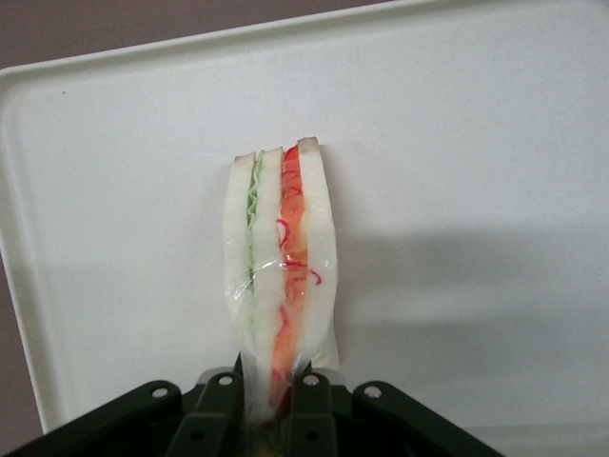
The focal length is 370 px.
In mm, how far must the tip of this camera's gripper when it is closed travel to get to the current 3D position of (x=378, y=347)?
84

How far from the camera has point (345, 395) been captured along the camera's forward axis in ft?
0.38

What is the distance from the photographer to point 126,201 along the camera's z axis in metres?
0.23

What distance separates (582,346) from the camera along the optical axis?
0.21m

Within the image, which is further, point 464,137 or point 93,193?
point 93,193

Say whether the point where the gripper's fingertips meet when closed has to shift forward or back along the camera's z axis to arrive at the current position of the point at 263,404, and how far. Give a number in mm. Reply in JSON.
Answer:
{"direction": "back", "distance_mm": 41}

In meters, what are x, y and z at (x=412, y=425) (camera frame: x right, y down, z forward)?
(0.027, 0.050, 0.095)

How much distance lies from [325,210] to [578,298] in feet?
0.53

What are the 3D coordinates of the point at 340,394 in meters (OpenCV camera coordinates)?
(0.011, 0.051, 0.117)

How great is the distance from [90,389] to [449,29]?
1.034 feet

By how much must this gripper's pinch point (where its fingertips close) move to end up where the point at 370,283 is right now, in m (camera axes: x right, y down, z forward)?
(0.050, -0.023, 0.056)

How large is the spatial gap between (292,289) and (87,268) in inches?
6.51

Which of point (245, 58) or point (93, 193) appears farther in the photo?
point (93, 193)

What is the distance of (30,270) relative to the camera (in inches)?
9.50

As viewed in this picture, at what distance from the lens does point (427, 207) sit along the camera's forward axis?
0.690ft

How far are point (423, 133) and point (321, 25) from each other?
8.2 centimetres

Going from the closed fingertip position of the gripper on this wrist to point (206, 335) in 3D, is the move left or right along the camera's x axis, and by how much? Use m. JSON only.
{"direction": "left", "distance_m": 0.053}

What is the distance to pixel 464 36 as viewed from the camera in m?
0.20

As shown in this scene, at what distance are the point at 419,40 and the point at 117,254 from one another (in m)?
0.22

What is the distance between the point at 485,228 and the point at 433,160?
4.9 cm

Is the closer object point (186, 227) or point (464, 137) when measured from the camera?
point (464, 137)

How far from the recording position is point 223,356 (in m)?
0.24

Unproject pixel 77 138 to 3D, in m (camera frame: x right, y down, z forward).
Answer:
(-0.141, -0.058, 0.225)

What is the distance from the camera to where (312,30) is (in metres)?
0.20

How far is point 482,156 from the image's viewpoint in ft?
0.67
